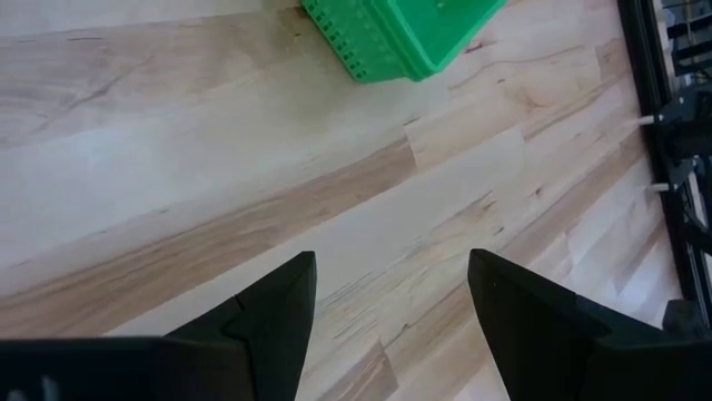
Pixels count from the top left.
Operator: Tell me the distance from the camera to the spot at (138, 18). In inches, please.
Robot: 7.0 in
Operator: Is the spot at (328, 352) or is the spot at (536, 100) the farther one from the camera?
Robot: The spot at (536, 100)
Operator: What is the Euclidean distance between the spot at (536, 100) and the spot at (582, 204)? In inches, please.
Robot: 5.5 in
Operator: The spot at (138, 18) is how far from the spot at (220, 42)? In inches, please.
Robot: 1.6 in
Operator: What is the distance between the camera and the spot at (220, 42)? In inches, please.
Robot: 7.9 in
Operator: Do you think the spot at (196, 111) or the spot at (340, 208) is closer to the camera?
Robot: The spot at (196, 111)
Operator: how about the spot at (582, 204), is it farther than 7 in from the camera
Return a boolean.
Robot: True
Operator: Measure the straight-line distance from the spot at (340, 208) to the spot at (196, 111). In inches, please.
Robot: 4.0 in
